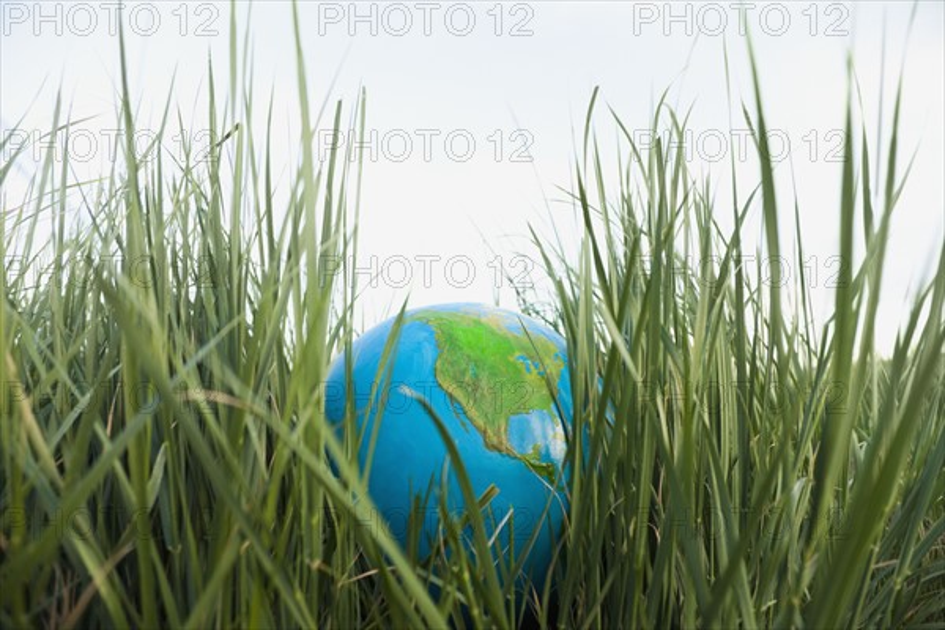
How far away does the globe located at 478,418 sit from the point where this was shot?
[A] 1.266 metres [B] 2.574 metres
A
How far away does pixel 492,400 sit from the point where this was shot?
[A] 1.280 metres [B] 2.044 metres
A
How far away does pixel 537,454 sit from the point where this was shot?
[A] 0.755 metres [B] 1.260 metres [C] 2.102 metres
B
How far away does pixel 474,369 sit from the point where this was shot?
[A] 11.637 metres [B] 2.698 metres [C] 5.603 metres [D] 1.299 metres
D
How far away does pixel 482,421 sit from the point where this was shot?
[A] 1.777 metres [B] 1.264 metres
B
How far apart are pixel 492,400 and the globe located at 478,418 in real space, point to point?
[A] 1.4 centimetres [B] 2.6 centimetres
B
